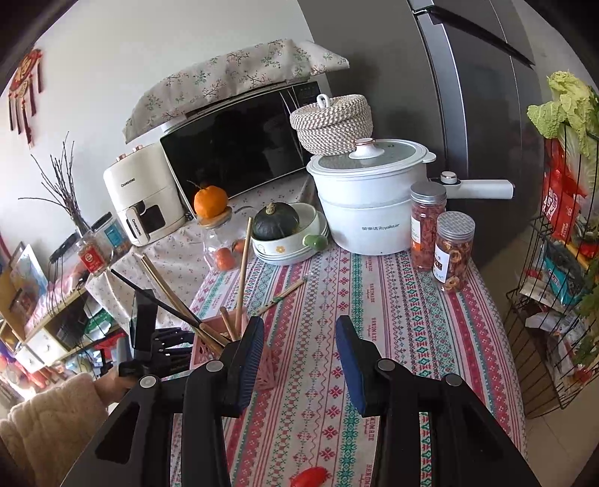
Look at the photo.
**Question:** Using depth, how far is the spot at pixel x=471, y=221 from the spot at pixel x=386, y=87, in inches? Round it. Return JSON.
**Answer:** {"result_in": 20}

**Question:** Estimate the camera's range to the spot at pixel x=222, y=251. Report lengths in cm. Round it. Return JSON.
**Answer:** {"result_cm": 54}

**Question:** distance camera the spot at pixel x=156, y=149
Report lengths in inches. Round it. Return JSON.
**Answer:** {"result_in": 21}

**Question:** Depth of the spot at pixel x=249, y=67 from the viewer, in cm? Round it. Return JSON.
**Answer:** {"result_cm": 41}

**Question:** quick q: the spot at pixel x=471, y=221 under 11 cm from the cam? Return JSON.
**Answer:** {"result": false}

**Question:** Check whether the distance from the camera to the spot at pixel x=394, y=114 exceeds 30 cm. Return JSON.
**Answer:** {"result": true}

